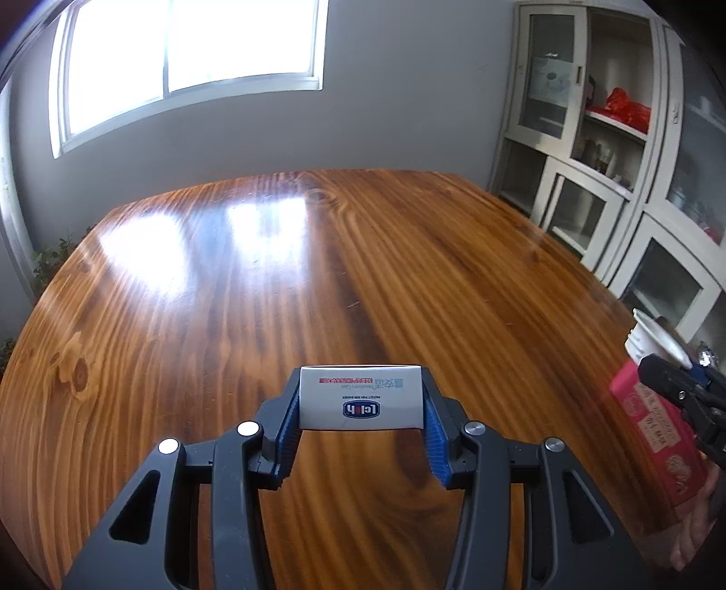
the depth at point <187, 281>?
28.3 cm
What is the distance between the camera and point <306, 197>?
48.2 cm
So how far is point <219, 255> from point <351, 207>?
23.5 cm
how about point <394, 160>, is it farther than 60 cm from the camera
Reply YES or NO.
YES
